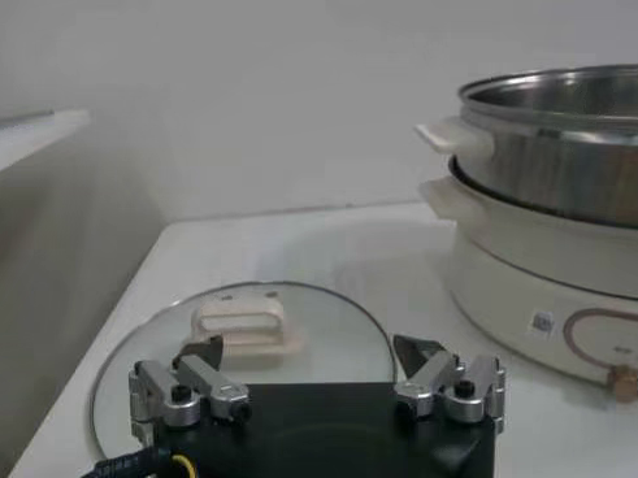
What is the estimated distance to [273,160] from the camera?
0.701 metres

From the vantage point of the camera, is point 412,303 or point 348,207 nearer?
point 412,303

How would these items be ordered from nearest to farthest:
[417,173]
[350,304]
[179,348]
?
[179,348] → [350,304] → [417,173]

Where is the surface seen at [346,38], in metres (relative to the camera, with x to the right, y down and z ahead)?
(0.039, -0.293, 0.629)

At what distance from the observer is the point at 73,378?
0.395 m

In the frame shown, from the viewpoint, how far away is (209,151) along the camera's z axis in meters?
0.685

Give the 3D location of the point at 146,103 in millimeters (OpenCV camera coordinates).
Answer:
(-268, -210, 642)

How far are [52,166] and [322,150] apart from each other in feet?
1.462

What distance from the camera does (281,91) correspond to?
2.145 feet

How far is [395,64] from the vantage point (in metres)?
0.652

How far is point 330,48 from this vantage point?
2.077 ft

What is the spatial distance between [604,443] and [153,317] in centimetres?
43.1

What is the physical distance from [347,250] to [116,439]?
1.223ft

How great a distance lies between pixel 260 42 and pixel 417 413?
0.595m

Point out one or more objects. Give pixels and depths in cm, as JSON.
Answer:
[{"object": "lid", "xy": [259, 344], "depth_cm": 38.5}, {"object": "steamer", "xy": [576, 246], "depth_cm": 32.1}]

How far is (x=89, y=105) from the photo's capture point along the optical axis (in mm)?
634

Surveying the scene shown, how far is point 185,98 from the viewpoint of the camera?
2.114ft

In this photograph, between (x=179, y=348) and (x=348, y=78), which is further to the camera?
(x=348, y=78)
